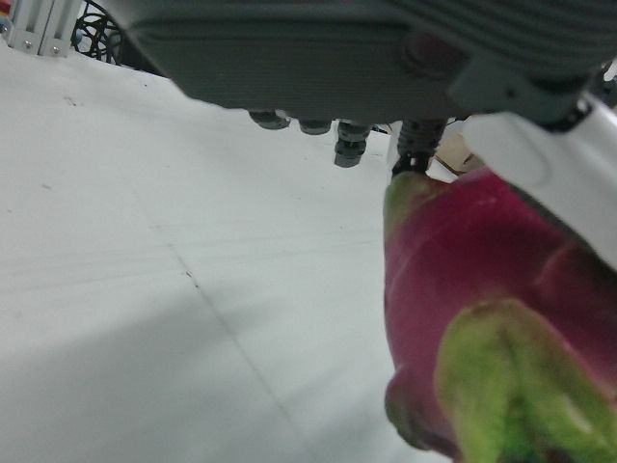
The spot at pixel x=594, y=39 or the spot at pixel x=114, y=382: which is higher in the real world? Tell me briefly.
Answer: The one that's higher is the spot at pixel x=594, y=39.
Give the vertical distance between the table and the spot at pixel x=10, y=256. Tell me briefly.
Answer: The spot at pixel x=10, y=256 is 0.000 metres above the table.
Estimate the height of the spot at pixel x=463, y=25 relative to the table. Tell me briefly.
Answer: Measured up from the table, the spot at pixel x=463, y=25 is at 0.265 metres.
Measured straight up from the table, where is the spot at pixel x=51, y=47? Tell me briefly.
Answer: The spot at pixel x=51, y=47 is 0.017 metres above the table.
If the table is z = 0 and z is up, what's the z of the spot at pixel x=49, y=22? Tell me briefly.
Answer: Measured up from the table, the spot at pixel x=49, y=22 is at 0.045 metres.
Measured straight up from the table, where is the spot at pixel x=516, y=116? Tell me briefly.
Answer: The spot at pixel x=516, y=116 is 0.259 metres above the table.
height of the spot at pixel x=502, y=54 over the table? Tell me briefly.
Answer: Relative to the table, the height of the spot at pixel x=502, y=54 is 0.265 metres.
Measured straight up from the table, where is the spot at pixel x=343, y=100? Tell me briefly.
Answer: The spot at pixel x=343, y=100 is 0.242 metres above the table.
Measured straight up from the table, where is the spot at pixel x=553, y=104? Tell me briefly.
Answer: Measured up from the table, the spot at pixel x=553, y=104 is at 0.264 metres.
